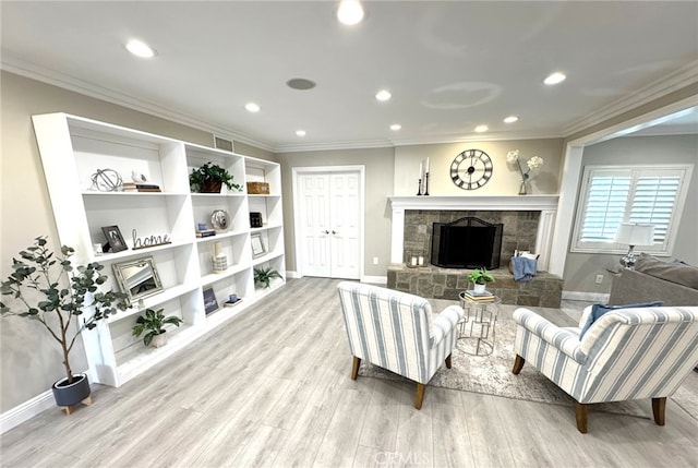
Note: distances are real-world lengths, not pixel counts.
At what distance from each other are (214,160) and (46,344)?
2368 mm

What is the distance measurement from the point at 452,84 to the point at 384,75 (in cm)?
61

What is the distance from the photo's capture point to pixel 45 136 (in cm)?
174

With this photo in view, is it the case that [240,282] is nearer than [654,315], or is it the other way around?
[654,315]

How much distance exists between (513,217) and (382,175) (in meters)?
2.16

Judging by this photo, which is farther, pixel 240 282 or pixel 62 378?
pixel 240 282

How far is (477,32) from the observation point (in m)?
1.40

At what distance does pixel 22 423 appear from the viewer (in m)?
1.71

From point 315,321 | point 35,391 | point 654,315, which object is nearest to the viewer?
point 654,315

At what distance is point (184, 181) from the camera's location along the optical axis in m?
2.56

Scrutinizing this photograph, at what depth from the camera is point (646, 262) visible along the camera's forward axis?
2611 mm

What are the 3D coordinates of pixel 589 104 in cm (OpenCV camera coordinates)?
(246, -133, 251)

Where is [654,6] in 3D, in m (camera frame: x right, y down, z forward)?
(1.51, -1.13, 1.22)

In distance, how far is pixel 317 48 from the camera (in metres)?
1.54

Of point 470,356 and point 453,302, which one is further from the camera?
point 453,302

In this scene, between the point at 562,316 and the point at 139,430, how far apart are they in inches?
180

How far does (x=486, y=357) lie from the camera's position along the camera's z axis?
7.97ft

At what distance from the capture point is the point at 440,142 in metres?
3.89

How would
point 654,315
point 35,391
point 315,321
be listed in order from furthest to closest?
1. point 315,321
2. point 35,391
3. point 654,315

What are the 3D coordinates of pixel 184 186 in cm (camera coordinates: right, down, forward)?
(-172, -50, 257)

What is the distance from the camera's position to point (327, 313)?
3.41m

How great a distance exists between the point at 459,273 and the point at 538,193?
1.68m

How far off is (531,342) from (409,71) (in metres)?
2.30
